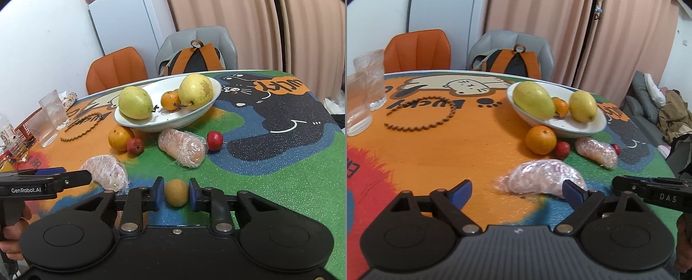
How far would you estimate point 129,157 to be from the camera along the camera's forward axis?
239 mm

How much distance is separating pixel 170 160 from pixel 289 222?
0.567ft

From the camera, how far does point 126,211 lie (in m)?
0.068

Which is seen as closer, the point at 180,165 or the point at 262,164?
the point at 262,164

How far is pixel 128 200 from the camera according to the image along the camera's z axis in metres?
0.080

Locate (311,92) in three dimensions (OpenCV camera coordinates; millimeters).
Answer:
(312, -115, 262)

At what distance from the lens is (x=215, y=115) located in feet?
0.894

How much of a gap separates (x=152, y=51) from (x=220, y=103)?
992 mm

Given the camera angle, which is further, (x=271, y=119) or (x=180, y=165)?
(x=271, y=119)

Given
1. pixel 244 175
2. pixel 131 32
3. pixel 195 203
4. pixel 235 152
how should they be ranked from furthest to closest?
pixel 131 32 → pixel 235 152 → pixel 244 175 → pixel 195 203

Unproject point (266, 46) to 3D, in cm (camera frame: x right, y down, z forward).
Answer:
(82.3, -88.1, 112.1)

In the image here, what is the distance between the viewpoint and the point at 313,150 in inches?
6.12

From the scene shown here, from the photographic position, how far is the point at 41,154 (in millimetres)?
351

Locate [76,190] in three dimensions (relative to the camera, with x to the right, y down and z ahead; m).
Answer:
(-0.157, 0.076, 0.208)

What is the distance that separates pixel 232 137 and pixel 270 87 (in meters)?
0.212

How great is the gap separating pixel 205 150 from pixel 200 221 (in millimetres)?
86

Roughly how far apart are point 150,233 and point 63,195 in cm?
23.6

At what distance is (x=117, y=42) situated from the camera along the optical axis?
1.036 metres

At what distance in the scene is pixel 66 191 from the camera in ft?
0.692

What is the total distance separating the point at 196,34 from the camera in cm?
78.5

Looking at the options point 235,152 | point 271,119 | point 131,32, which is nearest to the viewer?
point 235,152

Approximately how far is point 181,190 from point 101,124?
0.313 metres

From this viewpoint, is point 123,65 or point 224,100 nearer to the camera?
point 224,100
